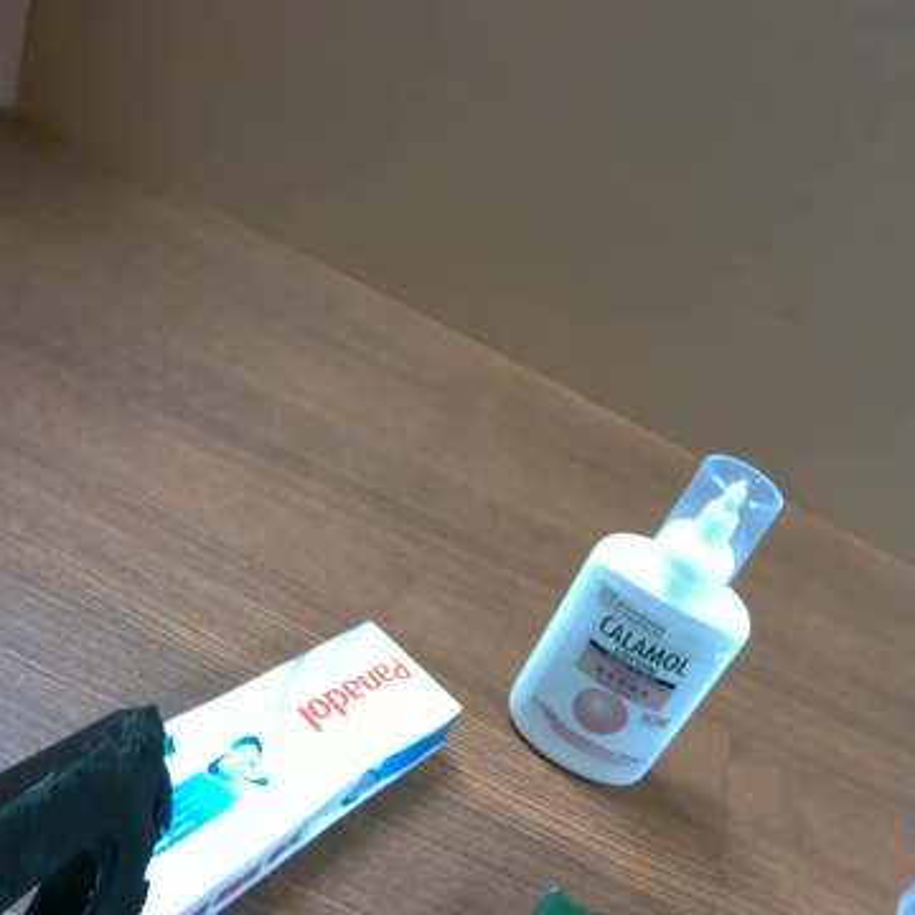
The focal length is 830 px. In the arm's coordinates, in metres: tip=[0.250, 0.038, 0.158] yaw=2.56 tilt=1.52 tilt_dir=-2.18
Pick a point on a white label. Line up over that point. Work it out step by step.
White label: pixel (634, 662)
Where the gripper would land: below the image
Error right in the image ≈ 0.075 m
Error up in the image ≈ 0.152 m
Image right, in the arm's axes = (cos(yaw), sin(yaw)) = (cos(2.56), sin(2.56)) = (-0.836, 0.549)
Image up, in the arm's axes = (-sin(yaw), cos(yaw)) = (-0.549, -0.836)
Move = error right * image right + error up * image up = 0.075 * (-0.836, 0.549) + 0.152 * (-0.549, -0.836) = (-0.146, -0.086) m
Target = tip + move = (0.250, 0.038) + (-0.146, -0.086) = (0.104, -0.048) m
Length of the move = sqrt((-0.146)^2 + (-0.086)^2) = 0.169 m
Lined up to begin with (within 0.02 m)? 0.169 >= 0.02, so no
